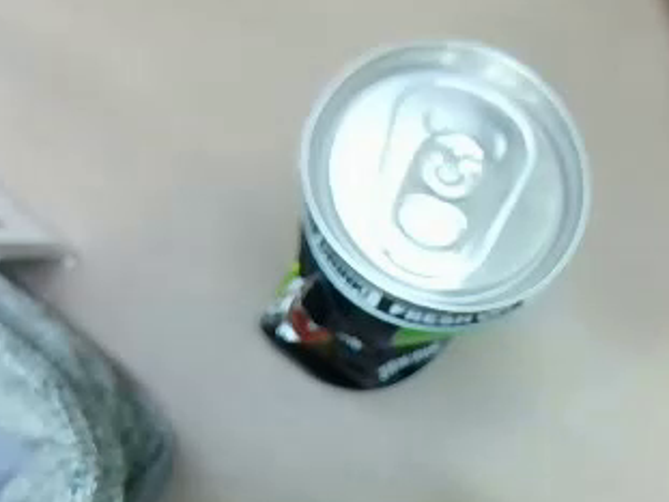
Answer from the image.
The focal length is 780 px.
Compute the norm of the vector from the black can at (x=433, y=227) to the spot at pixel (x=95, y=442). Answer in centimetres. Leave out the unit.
7.9

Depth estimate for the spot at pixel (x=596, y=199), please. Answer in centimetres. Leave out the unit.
27.7

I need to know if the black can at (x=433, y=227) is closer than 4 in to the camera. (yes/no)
no

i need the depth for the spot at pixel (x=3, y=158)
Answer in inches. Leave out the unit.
10.4

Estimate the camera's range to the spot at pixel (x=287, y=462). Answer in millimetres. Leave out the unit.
245

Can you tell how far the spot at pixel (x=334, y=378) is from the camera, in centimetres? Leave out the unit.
25.0

